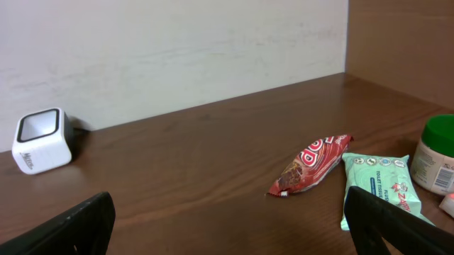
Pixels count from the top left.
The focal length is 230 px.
What is the remaining forward travel for the fingers to reach the green-lidded jar?
Roughly 16.1 cm.
Camera view: the red snack packet left or right of the gripper?
Right.
In the direction the fingers point, how far is the red snack packet ahead of the jaws?
Roughly 22.0 cm.
Tell me how far the end effector's fingertips are from the teal-and-white tissue pack.
Roughly 27.3 cm.
how far is the green-lidded jar off the gripper centerline, left or right?
Right 24.8 cm.
